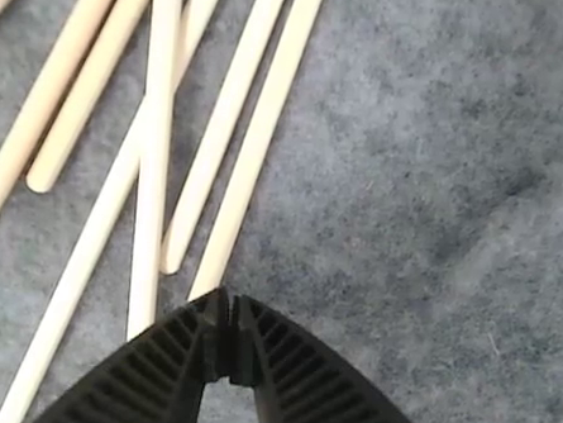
Question: Find the distance between the spot at (273, 217) and the camera. Report lengths in centimeters.
Answer: 14 cm

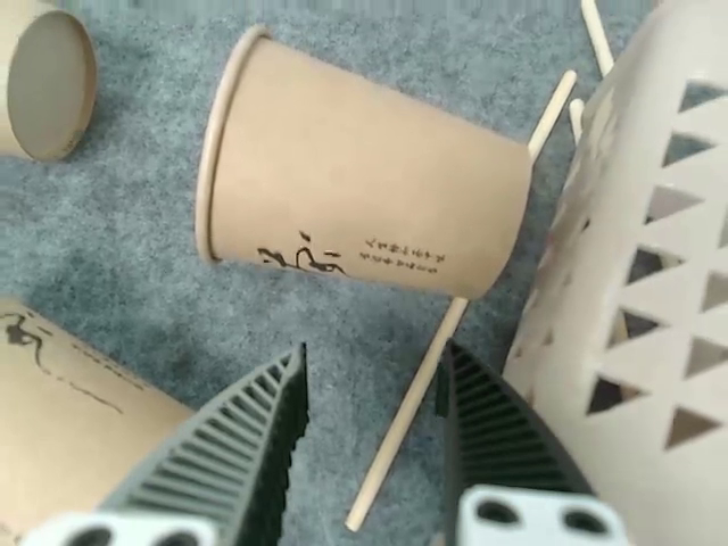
Question: Find the distance between the paper cup at (364, 183) and the camera. Report lengths in centimeters.
Answer: 14 cm

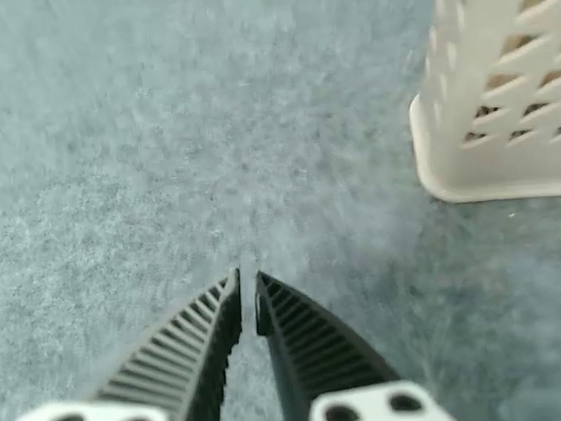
Question: Find the distance between the basket at (501, 100) and the camera. Report lengths in centimeters.
Answer: 15 cm

